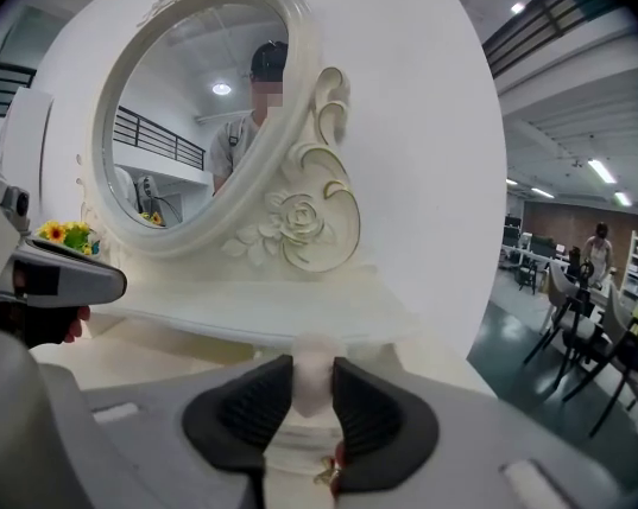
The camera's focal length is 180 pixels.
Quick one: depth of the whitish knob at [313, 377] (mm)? 98 millimetres
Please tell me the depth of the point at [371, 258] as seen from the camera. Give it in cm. 25.6 centimetres
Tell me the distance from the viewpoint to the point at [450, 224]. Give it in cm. 26.4 centimetres
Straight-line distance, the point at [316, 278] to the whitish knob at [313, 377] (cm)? 16.5 centimetres
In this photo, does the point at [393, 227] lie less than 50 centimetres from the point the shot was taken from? yes
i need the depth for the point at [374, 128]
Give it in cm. 22.1 centimetres
